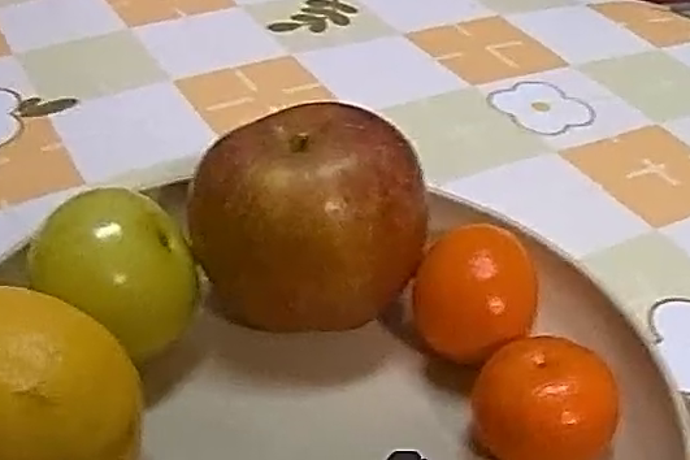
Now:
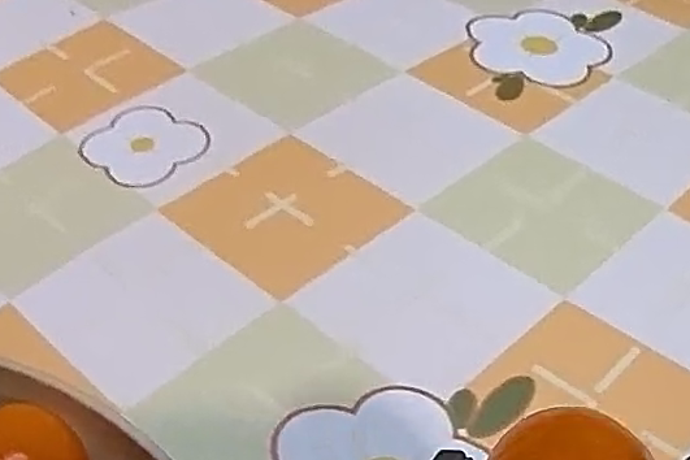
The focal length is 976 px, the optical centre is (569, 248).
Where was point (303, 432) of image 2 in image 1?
[672, 312]
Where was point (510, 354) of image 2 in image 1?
out of view
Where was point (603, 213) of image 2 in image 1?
out of view
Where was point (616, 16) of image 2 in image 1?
out of view
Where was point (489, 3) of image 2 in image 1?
out of view
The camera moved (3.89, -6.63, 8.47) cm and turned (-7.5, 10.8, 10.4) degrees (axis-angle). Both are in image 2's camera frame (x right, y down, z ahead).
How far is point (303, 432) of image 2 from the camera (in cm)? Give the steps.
Match in image 1: (672, 312)
Lens distortion: too large to triangulate
Estimated depth ≈ 22.9 cm
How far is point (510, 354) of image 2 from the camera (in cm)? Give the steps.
Match in image 1: out of view, so can't triangulate
Estimated depth ≈ 25.9 cm
